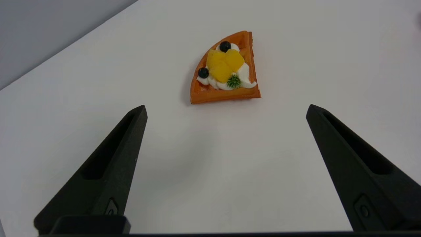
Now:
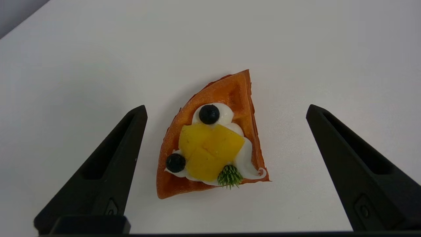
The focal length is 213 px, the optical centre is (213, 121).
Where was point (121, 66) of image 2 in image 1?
[175, 33]
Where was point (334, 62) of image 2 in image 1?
[309, 33]
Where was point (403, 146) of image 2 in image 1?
[357, 88]
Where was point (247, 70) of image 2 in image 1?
[250, 32]
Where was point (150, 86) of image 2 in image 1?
[191, 44]
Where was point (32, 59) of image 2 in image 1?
[125, 28]
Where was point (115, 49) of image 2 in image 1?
[173, 24]
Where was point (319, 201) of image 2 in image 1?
[297, 121]
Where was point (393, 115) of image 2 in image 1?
[350, 67]
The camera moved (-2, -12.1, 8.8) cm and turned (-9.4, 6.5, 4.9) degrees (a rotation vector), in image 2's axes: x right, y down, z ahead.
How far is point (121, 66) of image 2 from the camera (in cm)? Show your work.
Same point in image 1: (175, 33)
Lens distortion: small
Corrected for the turn = (175, 33) rotated by (9.4, -6.5, -4.9) degrees = (135, -10)
Shift in y = -10 - 66 = -76 px
Pixels from centre = -10 - 121 = -131 px
Depth = (focal length · move down - pixels from centre · move ahead) / shift = (213 · (-12.1) - (-131) · 8.8) / (-76) = (-2577.3 - (-1152.8)) / (-76) = -1424.5 / (-76) = 18.7 cm
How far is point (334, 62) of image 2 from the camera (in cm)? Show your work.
Same point in image 1: (309, 33)
Lens distortion: small
Corrected for the turn = (309, 33) rotated by (9.4, -6.5, -4.9) degrees = (279, -14)
Shift in y = -14 - 62 = -76 px
Pixels from centre = -14 - 121 = -135 px
Depth = (focal length · move down - pixels from centre · move ahead) / shift = (213 · (-12.1) - (-135) · 8.8) / (-76) = (-2577.3 - (-1188)) / (-76) = -1389.3 / (-76) = 18.3 cm
